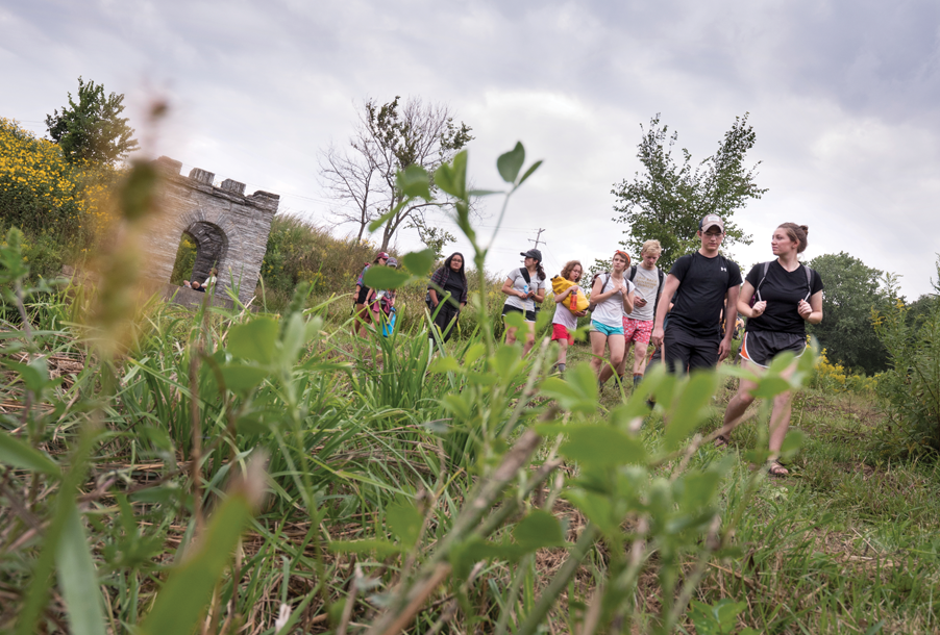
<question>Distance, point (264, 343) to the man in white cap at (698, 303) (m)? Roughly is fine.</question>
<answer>~4.3 m</answer>
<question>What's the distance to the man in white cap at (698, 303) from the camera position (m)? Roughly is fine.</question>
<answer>4.8 m from the camera.</answer>
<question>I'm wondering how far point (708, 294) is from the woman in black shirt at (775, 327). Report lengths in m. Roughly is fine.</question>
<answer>Roughly 0.6 m.</answer>
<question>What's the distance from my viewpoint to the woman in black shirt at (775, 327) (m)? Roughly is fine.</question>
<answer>About 4.4 m.</answer>
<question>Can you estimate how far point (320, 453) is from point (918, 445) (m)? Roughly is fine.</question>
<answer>~4.3 m</answer>
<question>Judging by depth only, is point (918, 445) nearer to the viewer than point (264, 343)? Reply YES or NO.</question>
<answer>NO</answer>
